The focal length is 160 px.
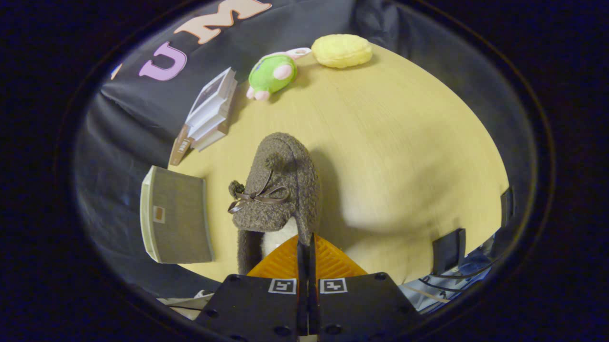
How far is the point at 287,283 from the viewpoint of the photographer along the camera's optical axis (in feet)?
0.207

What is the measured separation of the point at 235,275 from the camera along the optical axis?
6.5 cm

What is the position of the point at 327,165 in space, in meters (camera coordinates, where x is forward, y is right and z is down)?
(0.256, 0.038, -0.011)

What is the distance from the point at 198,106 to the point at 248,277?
54.4 centimetres

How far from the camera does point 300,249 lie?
0.369 ft

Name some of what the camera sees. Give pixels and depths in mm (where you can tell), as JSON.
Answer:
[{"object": "grey storage box", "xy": [176, 221]}, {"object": "table", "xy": [404, 142], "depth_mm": 212}, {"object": "fuzzy brown shoe", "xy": [278, 190], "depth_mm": 142}]

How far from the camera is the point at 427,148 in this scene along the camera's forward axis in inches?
7.57

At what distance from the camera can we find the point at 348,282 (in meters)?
0.060

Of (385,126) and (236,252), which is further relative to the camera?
(236,252)

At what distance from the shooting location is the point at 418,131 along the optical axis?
0.675 ft

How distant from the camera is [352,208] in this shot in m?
0.217

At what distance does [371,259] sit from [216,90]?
583 mm

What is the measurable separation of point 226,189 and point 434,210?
1.381 ft

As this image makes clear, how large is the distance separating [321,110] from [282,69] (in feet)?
0.491

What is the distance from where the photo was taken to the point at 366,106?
10.30 inches

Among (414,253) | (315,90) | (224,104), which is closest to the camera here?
(414,253)

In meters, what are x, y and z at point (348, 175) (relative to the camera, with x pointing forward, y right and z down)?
(0.236, 0.068, 0.008)

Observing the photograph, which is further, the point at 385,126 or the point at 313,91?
the point at 313,91
